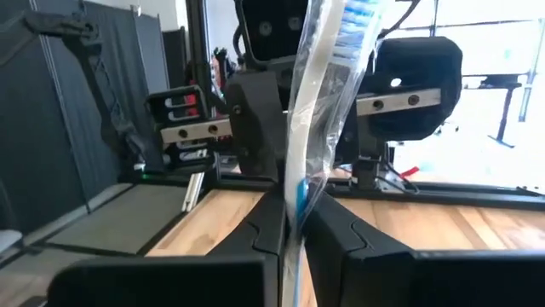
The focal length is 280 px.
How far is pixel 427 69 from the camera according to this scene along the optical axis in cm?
15.9

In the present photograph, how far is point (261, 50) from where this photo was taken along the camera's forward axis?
0.177 metres

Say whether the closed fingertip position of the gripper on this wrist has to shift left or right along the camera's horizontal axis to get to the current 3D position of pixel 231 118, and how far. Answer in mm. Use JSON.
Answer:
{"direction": "left", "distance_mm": 33}

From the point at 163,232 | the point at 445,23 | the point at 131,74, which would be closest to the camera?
the point at 163,232

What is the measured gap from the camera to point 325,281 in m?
0.074

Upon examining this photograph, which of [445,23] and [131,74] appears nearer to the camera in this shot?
[131,74]

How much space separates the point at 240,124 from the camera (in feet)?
0.507

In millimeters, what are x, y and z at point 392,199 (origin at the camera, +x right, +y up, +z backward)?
(260, -101, -588)

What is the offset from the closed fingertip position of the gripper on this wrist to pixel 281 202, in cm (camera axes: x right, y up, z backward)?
(-0.7, 0.3, 2.3)

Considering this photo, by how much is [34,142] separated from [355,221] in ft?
8.572

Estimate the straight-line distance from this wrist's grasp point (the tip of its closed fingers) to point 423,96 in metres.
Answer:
0.105

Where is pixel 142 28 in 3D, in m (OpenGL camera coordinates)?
(-1.445, 1.385, -3.094)

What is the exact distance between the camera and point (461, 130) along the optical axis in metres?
3.406

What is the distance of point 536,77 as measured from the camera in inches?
123.66

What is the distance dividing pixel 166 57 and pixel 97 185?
178.4cm

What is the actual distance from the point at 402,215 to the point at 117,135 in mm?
676

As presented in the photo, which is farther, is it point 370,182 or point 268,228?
point 370,182

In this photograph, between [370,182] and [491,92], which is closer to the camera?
[370,182]

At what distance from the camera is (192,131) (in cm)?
17.6

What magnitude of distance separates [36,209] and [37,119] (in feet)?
2.174

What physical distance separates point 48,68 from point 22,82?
22.2 centimetres

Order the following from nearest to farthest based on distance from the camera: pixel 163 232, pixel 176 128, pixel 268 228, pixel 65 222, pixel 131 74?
pixel 268 228
pixel 176 128
pixel 163 232
pixel 65 222
pixel 131 74

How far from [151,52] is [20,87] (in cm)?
154.6

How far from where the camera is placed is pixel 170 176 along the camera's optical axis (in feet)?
2.431

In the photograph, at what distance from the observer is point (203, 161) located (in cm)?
19.3

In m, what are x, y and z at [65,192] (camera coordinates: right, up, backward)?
(-1.681, -0.332, -2.249)

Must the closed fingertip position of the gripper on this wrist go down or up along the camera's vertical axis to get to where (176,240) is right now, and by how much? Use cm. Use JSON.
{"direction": "down", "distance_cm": 13.6}
